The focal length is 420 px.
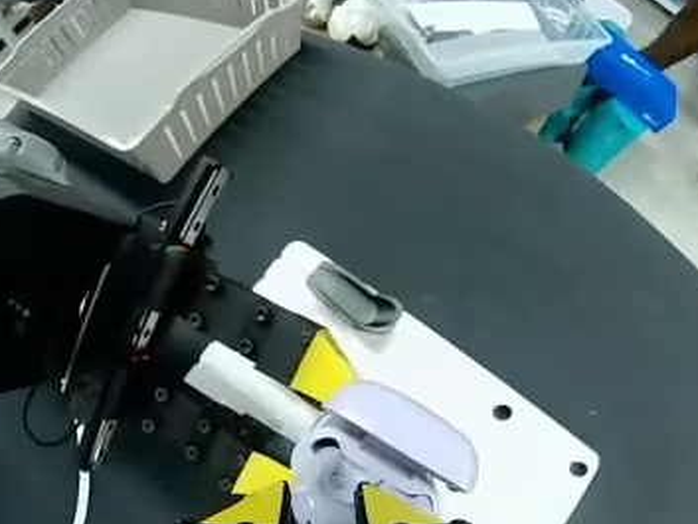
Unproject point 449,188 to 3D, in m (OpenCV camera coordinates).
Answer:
(0.086, -0.064, 0.349)

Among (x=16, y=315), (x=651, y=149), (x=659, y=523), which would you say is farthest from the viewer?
(x=651, y=149)

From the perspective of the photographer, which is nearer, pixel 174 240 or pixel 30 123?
pixel 174 240

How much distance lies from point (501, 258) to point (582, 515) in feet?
0.721

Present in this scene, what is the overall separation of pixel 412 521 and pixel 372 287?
0.237 meters

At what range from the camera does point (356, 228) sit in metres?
0.334

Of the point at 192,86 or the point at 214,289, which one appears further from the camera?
the point at 192,86

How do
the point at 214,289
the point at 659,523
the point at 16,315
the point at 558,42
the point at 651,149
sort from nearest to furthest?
the point at 16,315 < the point at 214,289 < the point at 659,523 < the point at 558,42 < the point at 651,149

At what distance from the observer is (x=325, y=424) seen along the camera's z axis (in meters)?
0.112

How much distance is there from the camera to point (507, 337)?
0.300 m

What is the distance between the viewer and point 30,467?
0.842 feet

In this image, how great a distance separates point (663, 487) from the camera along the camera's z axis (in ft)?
0.814

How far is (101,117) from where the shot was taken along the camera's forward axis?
397 millimetres

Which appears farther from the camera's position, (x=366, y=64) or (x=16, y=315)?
(x=366, y=64)

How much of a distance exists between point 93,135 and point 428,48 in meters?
0.468

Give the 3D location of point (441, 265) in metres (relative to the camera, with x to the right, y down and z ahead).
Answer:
(0.073, 0.002, 0.322)

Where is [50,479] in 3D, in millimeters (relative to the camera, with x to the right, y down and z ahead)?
(-258, 177, 254)

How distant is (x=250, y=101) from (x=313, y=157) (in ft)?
0.330

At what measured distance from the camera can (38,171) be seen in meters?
0.163

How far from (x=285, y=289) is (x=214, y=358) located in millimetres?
73

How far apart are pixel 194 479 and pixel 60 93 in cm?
50.1

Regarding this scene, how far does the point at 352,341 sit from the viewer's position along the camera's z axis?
0.291m

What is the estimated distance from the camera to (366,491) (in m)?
0.095
